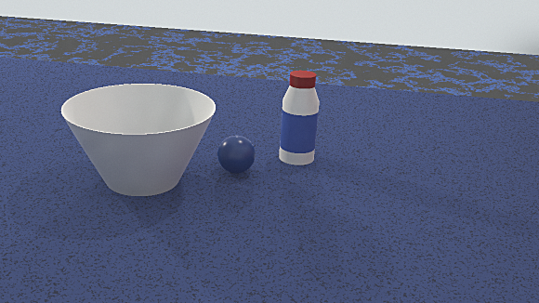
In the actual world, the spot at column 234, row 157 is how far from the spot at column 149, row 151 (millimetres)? 117
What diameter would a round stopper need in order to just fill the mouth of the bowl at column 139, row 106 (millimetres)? 155
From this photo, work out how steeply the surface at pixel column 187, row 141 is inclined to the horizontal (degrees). 66
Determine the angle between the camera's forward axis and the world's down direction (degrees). 67
